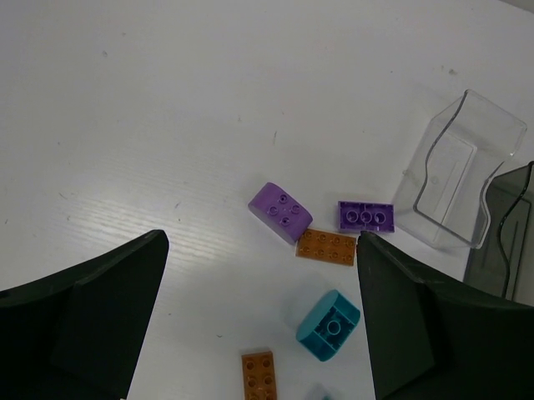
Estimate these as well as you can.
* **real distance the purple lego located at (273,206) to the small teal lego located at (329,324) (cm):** 12.4
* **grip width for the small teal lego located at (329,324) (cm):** 6.0
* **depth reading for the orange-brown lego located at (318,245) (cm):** 35.2
